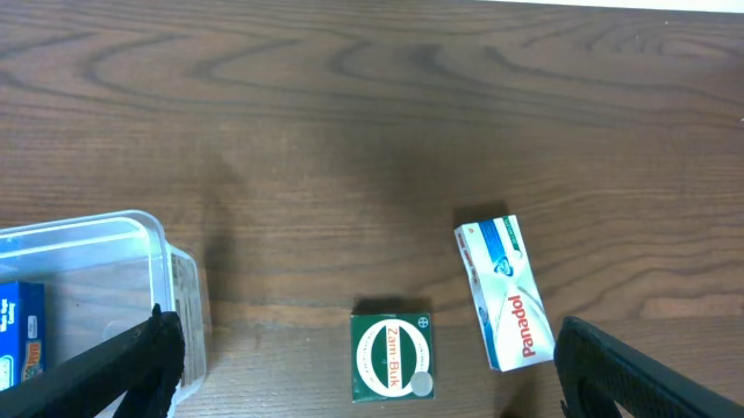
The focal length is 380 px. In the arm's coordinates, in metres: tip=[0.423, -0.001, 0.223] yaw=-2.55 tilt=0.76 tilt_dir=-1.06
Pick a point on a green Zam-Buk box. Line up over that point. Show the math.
Green Zam-Buk box: pixel (391, 337)
Going straight down, the gripper lands at: (348, 338)
Offset right in the picture: about 0.032 m
Offset up in the picture: about 0.001 m
Picture right, in the arm's axes = (cos(yaw), sin(yaw)) = (cos(-2.55), sin(-2.55)) = (-0.830, -0.558)
Picture up, in the arm's axes = (-sin(yaw), cos(yaw)) = (0.558, -0.830)
Move = offset right * picture right + offset up * picture up = 0.032 * (-0.830, -0.558) + 0.001 * (0.558, -0.830) = (-0.026, -0.019) m
New position = tip + move = (0.423, -0.001) + (-0.026, -0.019) = (0.397, -0.020) m
Length of the move = sqrt((-0.026)^2 + (-0.019)^2) = 0.032 m
Lined up already (within 0.02 m)? 0.032 >= 0.02, so no
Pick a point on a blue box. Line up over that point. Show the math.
Blue box: pixel (21, 295)
Going straight down, the gripper lands at: (348, 338)
Offset right in the picture: about -0.238 m
Offset up in the picture: about 0.027 m
Picture right, in the arm's axes = (cos(yaw), sin(yaw)) = (cos(-2.55), sin(-2.55)) = (-0.830, -0.558)
Picture up, in the arm's axes = (-sin(yaw), cos(yaw)) = (0.558, -0.830)
Move = offset right * picture right + offset up * picture up = -0.238 * (-0.830, -0.558) + 0.027 * (0.558, -0.830) = (0.213, 0.110) m
New position = tip + move = (0.423, -0.001) + (0.213, 0.110) = (0.636, 0.109) m
Length of the move = sqrt(0.213^2 + 0.110^2) = 0.240 m
Lined up already (within 0.02 m)? 0.240 >= 0.02, so no
